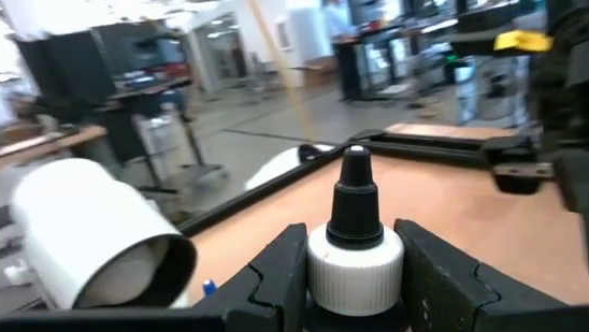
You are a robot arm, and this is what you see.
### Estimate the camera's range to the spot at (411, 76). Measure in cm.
The spot at (411, 76) sits about 473.2 centimeters away.

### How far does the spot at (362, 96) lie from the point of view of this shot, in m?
Looks like 5.046 meters.

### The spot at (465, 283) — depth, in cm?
Its depth is about 6.4 centimeters.

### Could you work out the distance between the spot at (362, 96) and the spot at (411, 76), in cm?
Estimated: 72.2 centimeters.

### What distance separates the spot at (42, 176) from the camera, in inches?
Somewhere near 13.1 inches.

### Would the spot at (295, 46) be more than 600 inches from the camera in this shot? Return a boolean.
False

